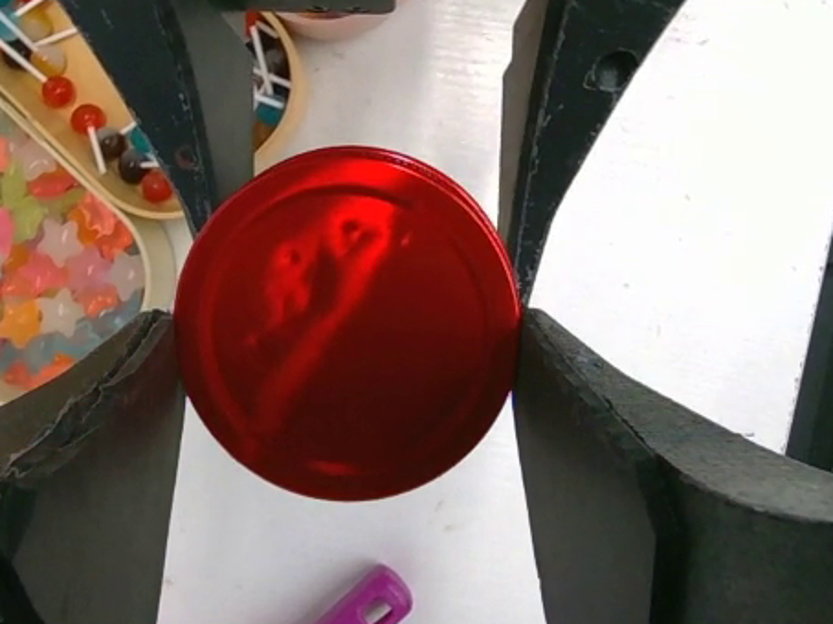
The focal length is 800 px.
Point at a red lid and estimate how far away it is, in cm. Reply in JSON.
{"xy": [347, 312], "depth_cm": 13.9}
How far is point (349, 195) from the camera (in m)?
0.137
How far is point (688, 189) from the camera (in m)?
0.347
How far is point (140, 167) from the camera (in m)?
0.352
